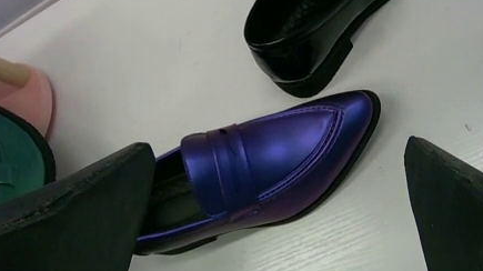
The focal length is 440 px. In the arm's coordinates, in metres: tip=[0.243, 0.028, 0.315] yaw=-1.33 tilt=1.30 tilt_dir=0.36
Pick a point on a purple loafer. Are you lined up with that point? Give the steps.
Purple loafer: at (262, 171)
Going straight down, the gripper lands at: (415, 229)
Offset right in the image: about -0.122 m
Offset up in the image: about 0.052 m
Image right, in the arm's axes = (cos(yaw), sin(yaw)) = (cos(-1.33), sin(-1.33)) = (0.238, -0.971)
Image up, in the arm's axes = (-sin(yaw), cos(yaw)) = (0.971, 0.238)
Move = offset right * image right + offset up * image up = -0.122 * (0.238, -0.971) + 0.052 * (0.971, 0.238) = (0.021, 0.131) m
Goal = tip + move = (0.243, 0.028) + (0.021, 0.131) = (0.264, 0.159) m
Distance to move = sqrt(0.021^2 + 0.131^2) = 0.133 m
Lined up (within 0.02 m)? 0.133 >= 0.02, so no
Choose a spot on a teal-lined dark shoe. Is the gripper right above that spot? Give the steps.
Teal-lined dark shoe: at (3, 157)
Going straight down, the gripper lands at: (415, 229)
Offset right in the image: about -0.401 m
Offset up in the image: about 0.081 m
Image right, in the arm's axes = (cos(yaw), sin(yaw)) = (cos(-1.33), sin(-1.33)) = (0.238, -0.971)
Image up, in the arm's axes = (-sin(yaw), cos(yaw)) = (0.971, 0.238)
Move = offset right * image right + offset up * image up = -0.401 * (0.238, -0.971) + 0.081 * (0.971, 0.238) = (-0.017, 0.409) m
Goal = tip + move = (0.243, 0.028) + (-0.017, 0.409) = (0.226, 0.437) m
Distance to move = sqrt((-0.017)^2 + 0.409^2) = 0.409 m
Lined up (within 0.02 m)? 0.409 >= 0.02, so no
